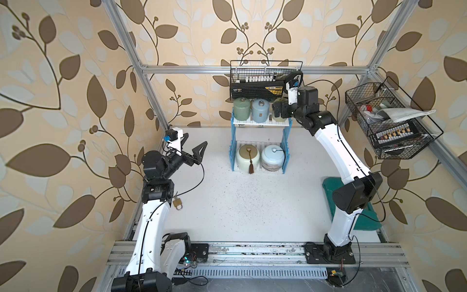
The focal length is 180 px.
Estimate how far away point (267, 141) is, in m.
1.139
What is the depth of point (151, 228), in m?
0.456
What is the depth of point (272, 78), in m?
0.843
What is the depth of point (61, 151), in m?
0.557
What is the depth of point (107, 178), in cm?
74.1
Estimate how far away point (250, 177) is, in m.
0.987
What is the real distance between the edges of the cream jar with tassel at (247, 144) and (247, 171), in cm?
14.4
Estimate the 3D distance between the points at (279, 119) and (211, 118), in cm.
52.0
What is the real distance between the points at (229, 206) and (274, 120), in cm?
48.0
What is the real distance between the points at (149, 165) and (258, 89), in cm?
57.1
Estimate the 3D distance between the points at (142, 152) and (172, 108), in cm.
32.7
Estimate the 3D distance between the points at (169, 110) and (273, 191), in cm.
82.1
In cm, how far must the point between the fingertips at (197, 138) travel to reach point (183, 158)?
10.5
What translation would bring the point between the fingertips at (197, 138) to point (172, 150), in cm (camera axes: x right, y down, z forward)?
-5.4, 4.3, -11.3
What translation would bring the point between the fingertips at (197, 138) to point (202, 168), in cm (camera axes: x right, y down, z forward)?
4.6, 10.1, -12.6
